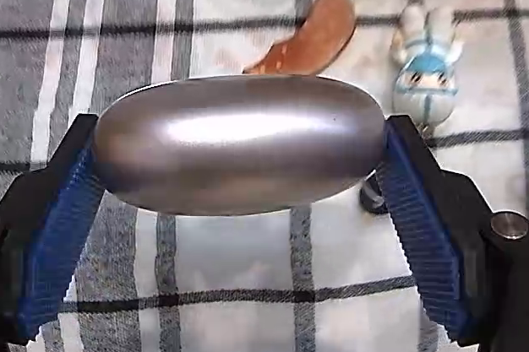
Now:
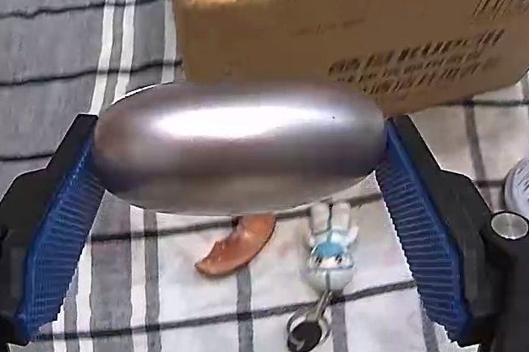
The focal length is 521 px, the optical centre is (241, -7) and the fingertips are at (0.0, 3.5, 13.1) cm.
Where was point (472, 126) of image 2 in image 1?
out of view
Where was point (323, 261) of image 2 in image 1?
[423, 79]
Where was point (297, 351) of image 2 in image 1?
[372, 210]
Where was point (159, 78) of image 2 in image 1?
out of view
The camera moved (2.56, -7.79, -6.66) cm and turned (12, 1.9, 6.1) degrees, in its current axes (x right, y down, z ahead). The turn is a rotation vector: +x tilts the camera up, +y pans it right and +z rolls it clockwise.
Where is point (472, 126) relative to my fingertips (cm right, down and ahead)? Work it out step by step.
In image 1: out of view, so can't triangulate
Estimated depth ≈ 32.0 cm
Right of the camera ≈ 15.7 cm
Down from the camera ≈ 9.0 cm
Offset = (right, down, depth) - fingertips = (15.7, 9.0, 32.0) - (0.0, 3.5, 13.1) = (15.7, 5.5, 18.9) cm
Between the fingers? no
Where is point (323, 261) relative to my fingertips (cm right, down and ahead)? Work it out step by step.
In image 1: (423, 79)
Lens distortion: significant, but it mostly cancels in the depth
With the camera's turn undone = (423, 79) rotated by (-12, -1.9, -6.1) degrees = (428, 175)
Parallax in x = 428 - 323 = 105 px
Pixels from centre = 428 - 241 = 187 px
Depth = (focal length * move right - pixels from centre * move ahead) / parallax = (521 * 2.56 - 187 * (-6.66)) / 105 = (1333.76 - (-1245.42)) / 105 = 2579.18 / 105 = 24.6 cm
Right of the camera ≈ 4.3 cm
Down from the camera ≈ 14.2 cm
Offset = (right, down, depth) - fingertips = (4.3, 14.2, 24.6) - (0.0, 3.5, 13.1) = (4.3, 10.7, 11.5) cm
Between the fingers? no
